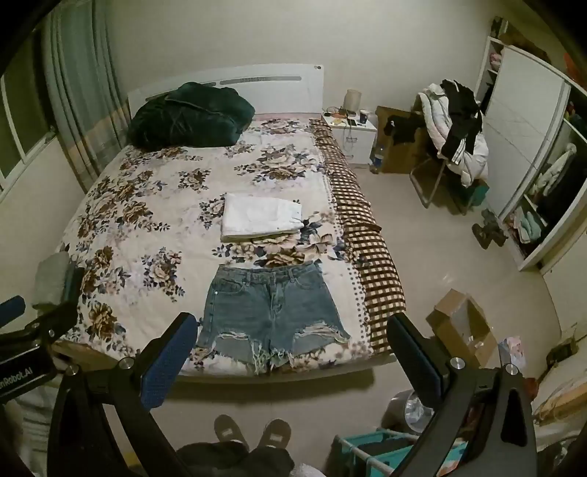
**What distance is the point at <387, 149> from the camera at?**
188.8 cm or so.

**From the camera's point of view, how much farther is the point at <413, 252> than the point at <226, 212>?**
63.9 cm farther.

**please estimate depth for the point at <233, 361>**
Somewhere near 65.0 cm.

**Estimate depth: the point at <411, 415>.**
Approximately 78.2 cm.

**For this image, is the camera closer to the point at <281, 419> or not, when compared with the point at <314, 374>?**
No.

